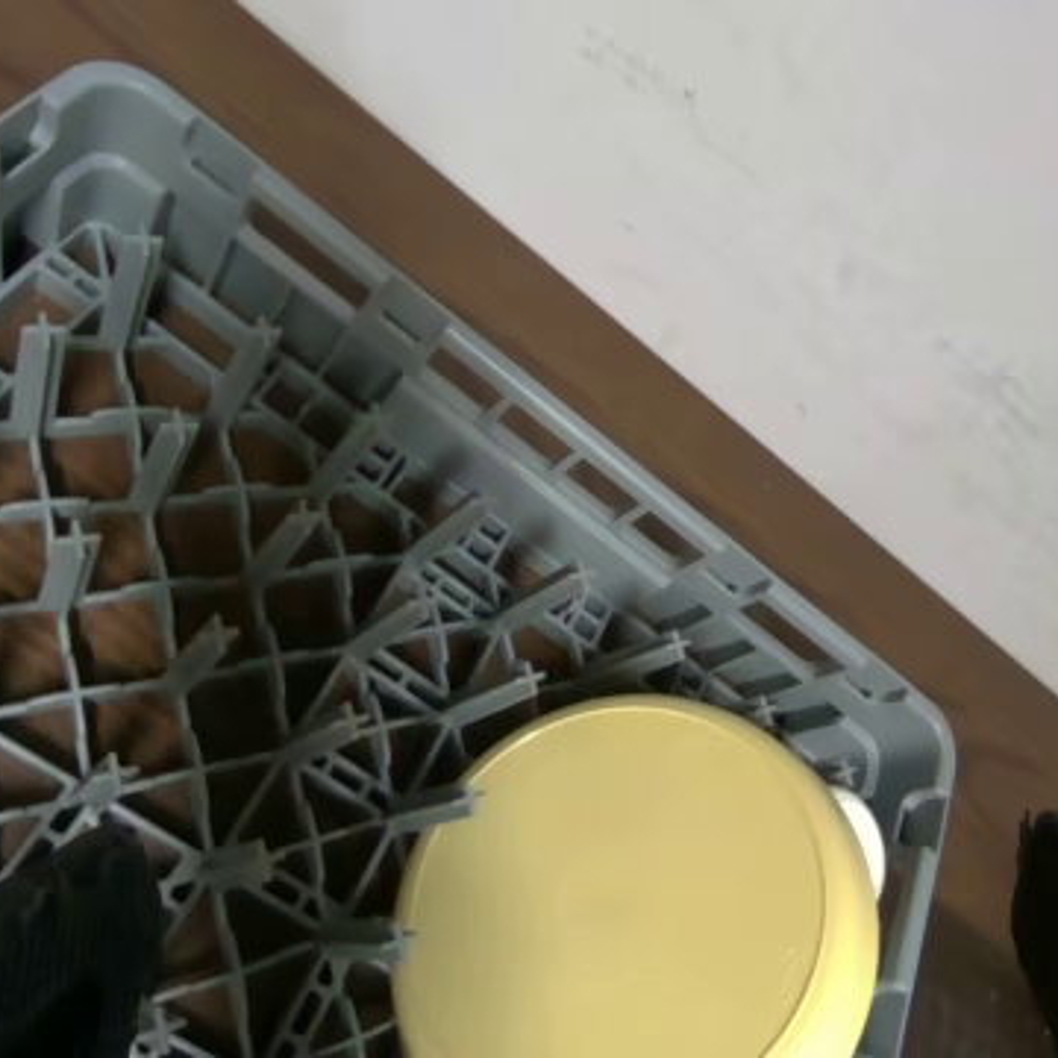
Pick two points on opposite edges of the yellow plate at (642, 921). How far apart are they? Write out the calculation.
Physical size ≈ 17.1 cm
Edge pixels: (407, 877), (868, 877)
Size in the image = 868 − 407 = 461 px
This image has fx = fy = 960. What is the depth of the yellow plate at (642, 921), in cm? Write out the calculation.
Distance = focal length × physical size ÷ size in the image = 960 × 17.1 ÷ 461 = 35.6 cm
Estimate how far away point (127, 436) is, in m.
0.41
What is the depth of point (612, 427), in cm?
56.3
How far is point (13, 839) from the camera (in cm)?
33.6
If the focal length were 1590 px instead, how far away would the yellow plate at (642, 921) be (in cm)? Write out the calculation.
Distance = focal length × physical size ÷ size in the image = 1590 × 17.1 ÷ 461 = 59.0 cm
